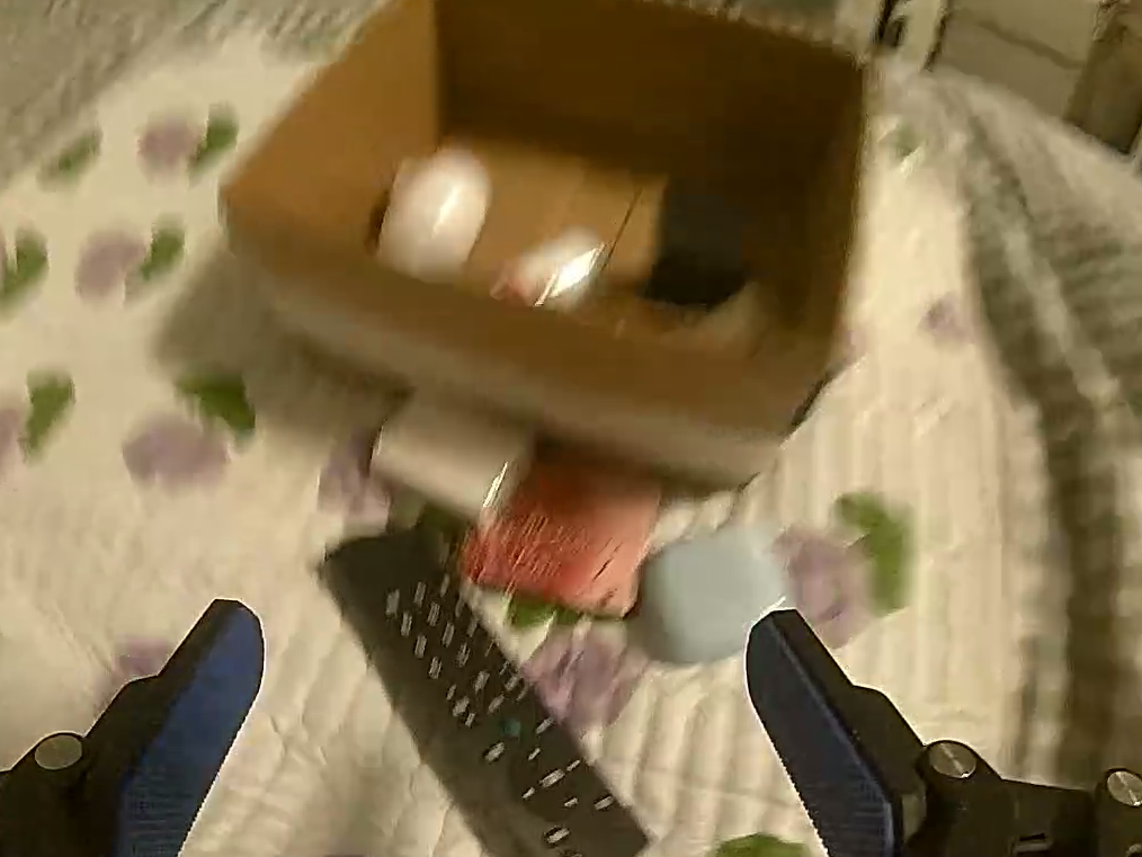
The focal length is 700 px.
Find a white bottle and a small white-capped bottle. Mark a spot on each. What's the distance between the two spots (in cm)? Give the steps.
White bottle: pixel (436, 207), depth ≈ 30.4 cm
Small white-capped bottle: pixel (560, 264), depth ≈ 29.4 cm
Gap across the image ≈ 6.2 cm
Depth gap = 30.4 − 29.4 = 1.0 cm
Total distance = √(gap across the image² + depth gap²) = √(6.2² + 1.0²) = 6.3 cm
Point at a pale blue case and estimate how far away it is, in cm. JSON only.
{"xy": [706, 596], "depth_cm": 23.2}
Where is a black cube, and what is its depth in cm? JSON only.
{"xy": [695, 264], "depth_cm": 26.0}
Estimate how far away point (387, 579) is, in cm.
24.3
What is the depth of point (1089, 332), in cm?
25.6
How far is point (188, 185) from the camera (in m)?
0.363
